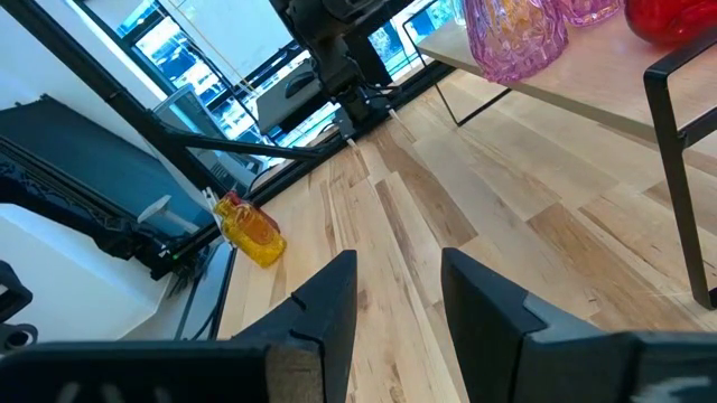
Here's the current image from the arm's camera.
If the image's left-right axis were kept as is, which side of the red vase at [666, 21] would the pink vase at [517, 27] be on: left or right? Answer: left
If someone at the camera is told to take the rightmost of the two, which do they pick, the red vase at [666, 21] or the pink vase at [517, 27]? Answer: the red vase
